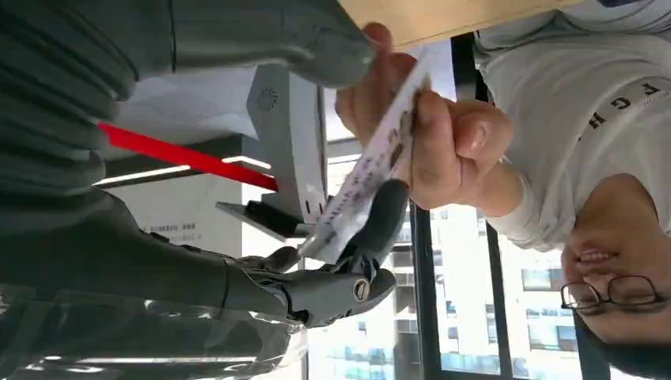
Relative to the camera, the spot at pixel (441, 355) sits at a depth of 10.2 feet.
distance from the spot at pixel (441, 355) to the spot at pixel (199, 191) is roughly 8.8 feet
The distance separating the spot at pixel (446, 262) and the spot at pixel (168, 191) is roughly 9.0 feet.
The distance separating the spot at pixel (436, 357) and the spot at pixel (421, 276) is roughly 2.4 feet.
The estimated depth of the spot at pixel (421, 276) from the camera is 10.4 feet.
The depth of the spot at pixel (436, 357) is 10.1 feet.
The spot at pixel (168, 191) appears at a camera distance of 10.8 feet.
